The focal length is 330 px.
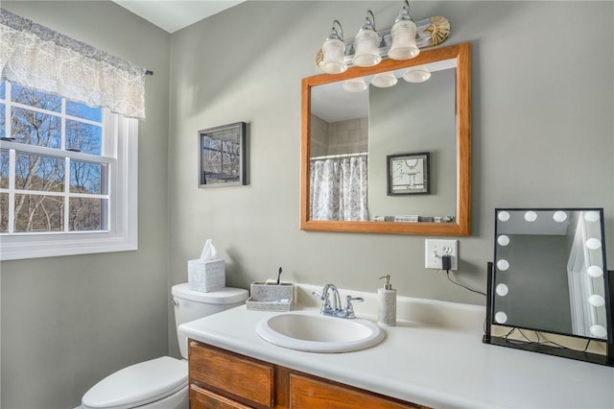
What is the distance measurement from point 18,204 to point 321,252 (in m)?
1.45

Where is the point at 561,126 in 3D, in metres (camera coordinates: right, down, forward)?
(0.87, -0.27, 1.13)

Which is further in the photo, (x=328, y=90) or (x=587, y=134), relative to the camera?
(x=328, y=90)

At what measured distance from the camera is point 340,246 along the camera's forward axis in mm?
1541

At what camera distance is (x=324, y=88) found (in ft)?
5.21

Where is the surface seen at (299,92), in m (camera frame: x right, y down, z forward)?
(-0.04, -0.56, 1.66)

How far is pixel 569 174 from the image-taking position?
3.65ft

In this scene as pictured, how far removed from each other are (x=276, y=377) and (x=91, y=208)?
1.45 meters

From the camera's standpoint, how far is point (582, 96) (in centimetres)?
110

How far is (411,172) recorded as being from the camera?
54.0 inches

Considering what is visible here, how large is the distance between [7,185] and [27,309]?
579 millimetres

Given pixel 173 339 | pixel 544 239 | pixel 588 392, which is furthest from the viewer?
pixel 173 339

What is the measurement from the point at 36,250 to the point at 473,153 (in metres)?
1.98

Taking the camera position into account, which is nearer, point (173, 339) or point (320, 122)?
point (320, 122)

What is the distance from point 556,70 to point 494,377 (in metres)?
1.02

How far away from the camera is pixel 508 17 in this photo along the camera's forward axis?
122 cm

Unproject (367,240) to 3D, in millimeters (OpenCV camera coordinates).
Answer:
(270, 160, 1470)

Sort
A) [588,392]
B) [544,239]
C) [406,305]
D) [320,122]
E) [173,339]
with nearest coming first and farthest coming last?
[588,392]
[544,239]
[406,305]
[320,122]
[173,339]

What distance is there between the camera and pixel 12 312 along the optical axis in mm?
1496

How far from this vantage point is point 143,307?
79.6 inches

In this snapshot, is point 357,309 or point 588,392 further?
point 357,309

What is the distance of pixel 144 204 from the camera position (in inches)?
80.4

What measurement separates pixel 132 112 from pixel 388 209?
1.49 meters
